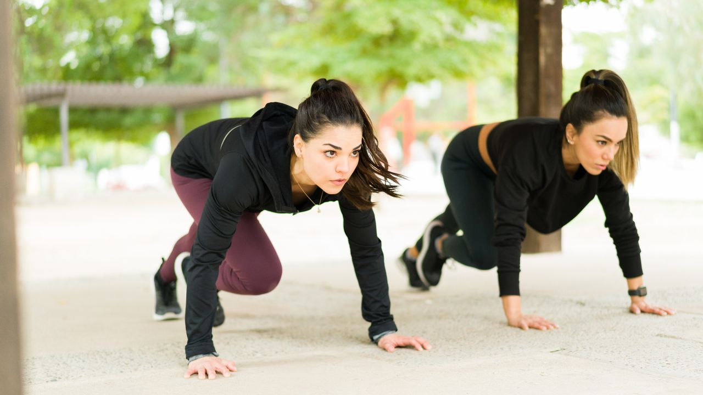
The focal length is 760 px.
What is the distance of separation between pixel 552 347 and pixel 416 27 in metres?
16.4

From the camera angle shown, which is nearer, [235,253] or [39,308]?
[235,253]

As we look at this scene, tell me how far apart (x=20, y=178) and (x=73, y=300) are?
18.3 m

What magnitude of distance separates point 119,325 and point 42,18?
41.2ft

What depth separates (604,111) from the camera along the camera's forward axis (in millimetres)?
3555

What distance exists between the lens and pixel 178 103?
83.1ft

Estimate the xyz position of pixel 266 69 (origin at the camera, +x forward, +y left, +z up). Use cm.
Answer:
(3019, 336, 506)

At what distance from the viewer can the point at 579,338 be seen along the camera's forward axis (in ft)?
11.7

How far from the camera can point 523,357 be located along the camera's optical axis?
3.22 m

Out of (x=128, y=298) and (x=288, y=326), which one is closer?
(x=288, y=326)

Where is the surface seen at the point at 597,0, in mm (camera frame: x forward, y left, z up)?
(6387, -2064, 1650)

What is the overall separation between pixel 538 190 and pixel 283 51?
60.1 feet

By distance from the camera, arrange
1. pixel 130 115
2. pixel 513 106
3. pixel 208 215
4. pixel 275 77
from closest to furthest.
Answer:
pixel 208 215 < pixel 130 115 < pixel 275 77 < pixel 513 106

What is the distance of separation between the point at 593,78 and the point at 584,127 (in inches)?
13.4

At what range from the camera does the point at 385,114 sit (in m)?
32.5

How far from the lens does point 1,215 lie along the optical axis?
1.81 metres

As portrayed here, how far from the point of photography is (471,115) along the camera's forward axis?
110 ft

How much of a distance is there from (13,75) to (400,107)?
39.3 m

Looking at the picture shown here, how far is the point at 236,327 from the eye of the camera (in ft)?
13.8

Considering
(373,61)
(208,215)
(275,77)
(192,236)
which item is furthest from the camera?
(275,77)

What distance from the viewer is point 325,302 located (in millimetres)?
4988

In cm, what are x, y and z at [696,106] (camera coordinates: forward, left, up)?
(3133, -1417, 374)

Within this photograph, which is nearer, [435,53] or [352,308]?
[352,308]
